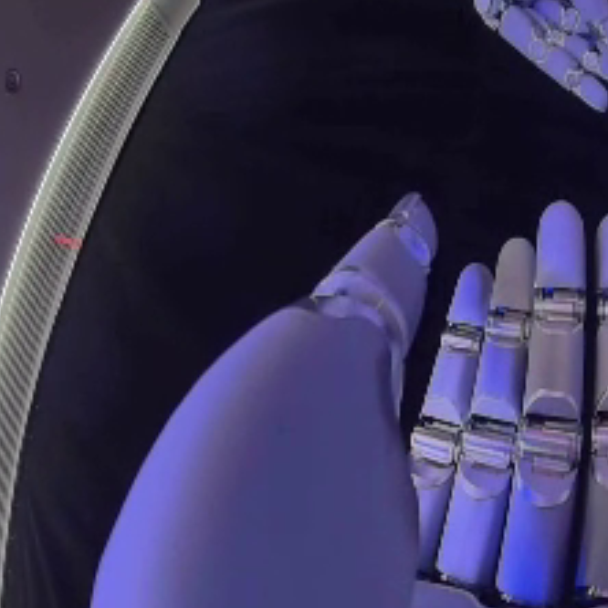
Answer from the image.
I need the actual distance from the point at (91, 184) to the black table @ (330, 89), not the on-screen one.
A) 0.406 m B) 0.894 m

B

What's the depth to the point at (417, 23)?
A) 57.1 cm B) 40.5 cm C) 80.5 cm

C

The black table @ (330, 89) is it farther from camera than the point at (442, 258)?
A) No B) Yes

B

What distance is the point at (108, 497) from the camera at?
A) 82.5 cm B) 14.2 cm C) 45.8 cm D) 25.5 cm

A

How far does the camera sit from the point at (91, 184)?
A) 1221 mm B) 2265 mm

A

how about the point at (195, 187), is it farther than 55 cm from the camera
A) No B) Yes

B

